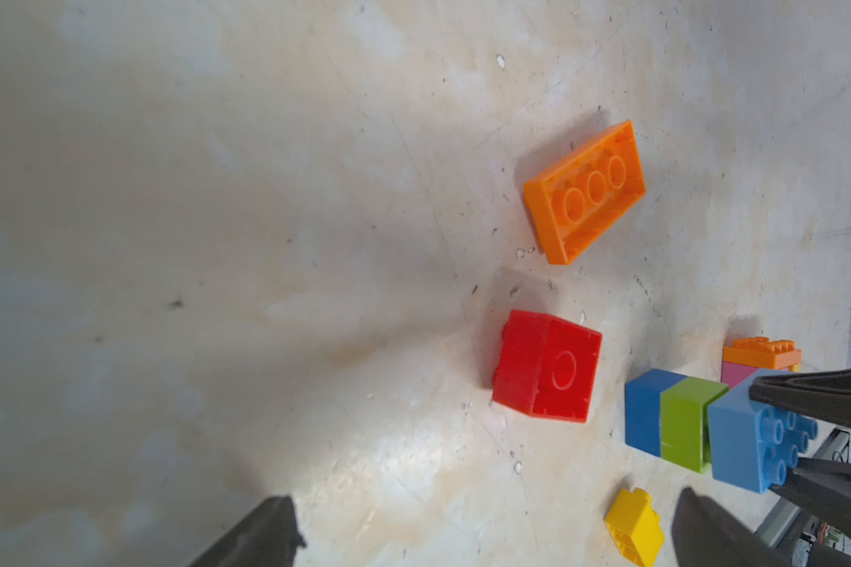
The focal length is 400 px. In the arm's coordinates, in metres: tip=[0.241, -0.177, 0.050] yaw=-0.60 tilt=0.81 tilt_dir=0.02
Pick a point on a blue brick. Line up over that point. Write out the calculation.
Blue brick: at (644, 388)
Where the gripper would land: (396, 452)
Offset right in the picture ≈ 0.128 m
Offset up in the picture ≈ -0.002 m
Picture right, in the arm's axes = (cos(yaw), sin(yaw)) = (cos(-0.60), sin(-0.60)) = (0.825, -0.565)
Picture up, in the arm's axes = (-sin(yaw), cos(yaw)) = (0.565, 0.825)
Move = offset right × picture right + offset up × picture up = 0.128 × (0.825, -0.565) + (-0.002) × (0.565, 0.825) = (0.104, -0.074) m
Target = tip + move = (0.241, -0.177) + (0.104, -0.074) = (0.345, -0.251) m
Distance to move = √(0.104² + (-0.074)²) = 0.128 m
Lined up already (within 0.02 m)? 0.128 ≥ 0.02, so no
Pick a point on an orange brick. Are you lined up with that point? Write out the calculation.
Orange brick: at (760, 353)
Where the gripper would land: (396, 452)
Offset right in the picture ≈ 0.255 m
Offset up in the picture ≈ 0.000 m
Picture right, in the arm's axes = (cos(yaw), sin(yaw)) = (cos(-0.60), sin(-0.60)) = (0.825, -0.565)
Picture up, in the arm's axes = (-sin(yaw), cos(yaw)) = (0.565, 0.825)
Move = offset right × picture right + offset up × picture up = 0.255 × (0.825, -0.565) + 0.000 × (0.565, 0.825) = (0.210, -0.144) m
Target = tip + move = (0.241, -0.177) + (0.210, -0.144) = (0.451, -0.321) m
Distance to move = √(0.210² + (-0.144)²) = 0.255 m
Lined up (within 0.02 m)? 0.255 ≥ 0.02, so no
